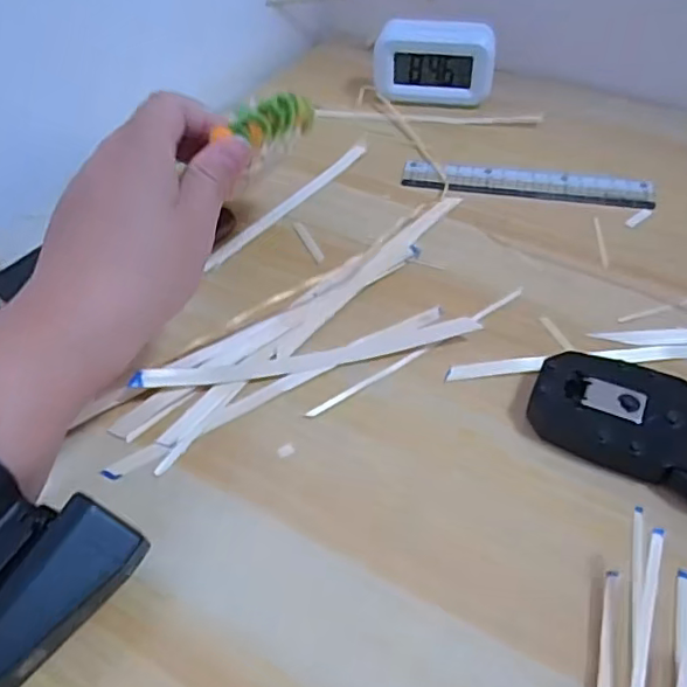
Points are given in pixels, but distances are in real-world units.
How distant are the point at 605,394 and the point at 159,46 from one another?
0.430m

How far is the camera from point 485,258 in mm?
396

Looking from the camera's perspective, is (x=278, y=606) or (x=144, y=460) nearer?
(x=278, y=606)

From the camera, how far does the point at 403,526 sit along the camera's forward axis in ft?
0.927

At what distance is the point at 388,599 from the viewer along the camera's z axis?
262 mm

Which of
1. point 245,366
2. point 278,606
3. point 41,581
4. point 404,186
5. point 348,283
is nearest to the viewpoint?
point 41,581

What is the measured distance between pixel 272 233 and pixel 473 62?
202mm

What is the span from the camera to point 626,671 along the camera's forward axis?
0.777ft

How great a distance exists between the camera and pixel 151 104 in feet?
0.988

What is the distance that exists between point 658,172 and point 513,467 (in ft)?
0.865

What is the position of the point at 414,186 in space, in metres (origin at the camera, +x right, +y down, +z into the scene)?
(0.046, -0.103, 0.448)

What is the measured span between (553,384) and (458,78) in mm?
282

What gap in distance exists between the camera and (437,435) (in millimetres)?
314

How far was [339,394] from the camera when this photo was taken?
0.332 metres

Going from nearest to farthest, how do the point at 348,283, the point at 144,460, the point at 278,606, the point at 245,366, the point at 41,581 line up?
the point at 41,581, the point at 278,606, the point at 144,460, the point at 245,366, the point at 348,283

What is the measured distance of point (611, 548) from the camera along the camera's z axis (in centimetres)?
27.0

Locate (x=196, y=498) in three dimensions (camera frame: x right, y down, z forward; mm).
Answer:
(-63, 67, 296)

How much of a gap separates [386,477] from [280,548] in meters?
0.055

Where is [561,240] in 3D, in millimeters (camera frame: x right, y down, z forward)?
(129, -61, 404)

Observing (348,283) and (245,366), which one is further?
(348,283)

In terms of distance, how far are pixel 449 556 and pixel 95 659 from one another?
139 mm

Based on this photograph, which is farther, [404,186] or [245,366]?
[404,186]

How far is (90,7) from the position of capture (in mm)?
498
